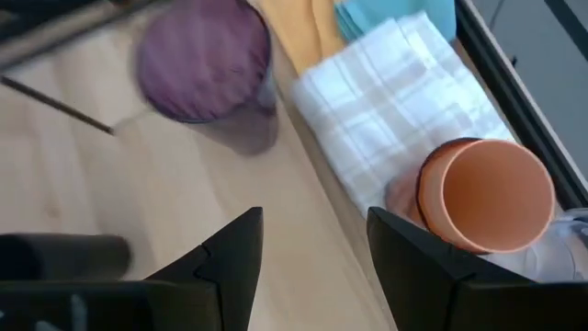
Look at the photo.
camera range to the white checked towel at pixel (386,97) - 343 millimetres
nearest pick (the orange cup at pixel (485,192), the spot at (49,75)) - the orange cup at pixel (485,192)
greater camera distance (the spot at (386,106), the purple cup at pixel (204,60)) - the spot at (386,106)
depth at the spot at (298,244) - 315 millimetres
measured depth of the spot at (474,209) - 245 millimetres
